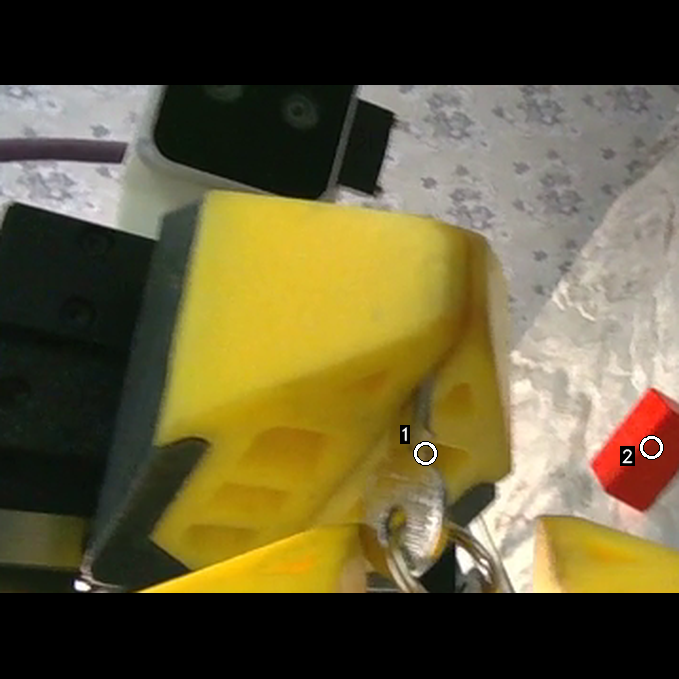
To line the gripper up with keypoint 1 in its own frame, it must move 1.4 cm up.
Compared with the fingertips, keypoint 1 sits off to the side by 0.3 cm left.
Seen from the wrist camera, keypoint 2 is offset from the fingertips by 11.3 cm right.
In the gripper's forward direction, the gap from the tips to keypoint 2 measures 25.4 cm.
